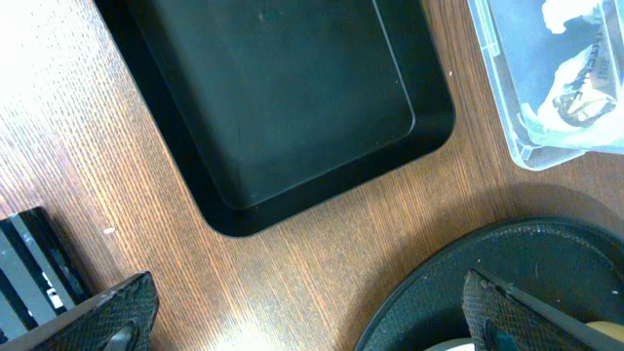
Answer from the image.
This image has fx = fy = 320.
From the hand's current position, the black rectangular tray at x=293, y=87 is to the left.
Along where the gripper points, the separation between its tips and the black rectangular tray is 0.175 m.
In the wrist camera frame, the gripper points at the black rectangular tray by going up.
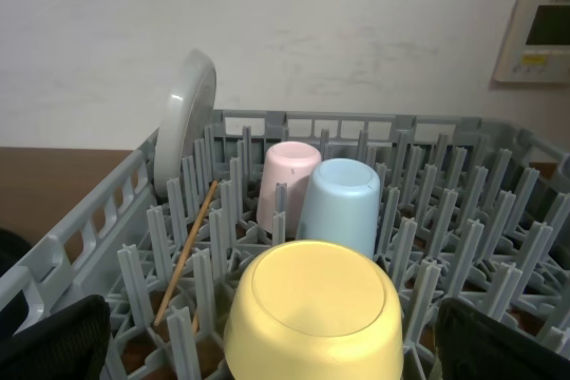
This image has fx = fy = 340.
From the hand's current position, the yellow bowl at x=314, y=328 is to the right.
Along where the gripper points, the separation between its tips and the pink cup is 0.252 m.
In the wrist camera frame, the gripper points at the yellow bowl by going down.
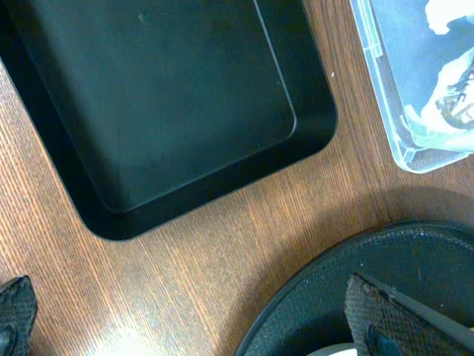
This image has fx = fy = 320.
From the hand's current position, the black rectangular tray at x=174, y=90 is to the left.
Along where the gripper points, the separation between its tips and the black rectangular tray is 0.174 m.
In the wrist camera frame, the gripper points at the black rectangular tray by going up.
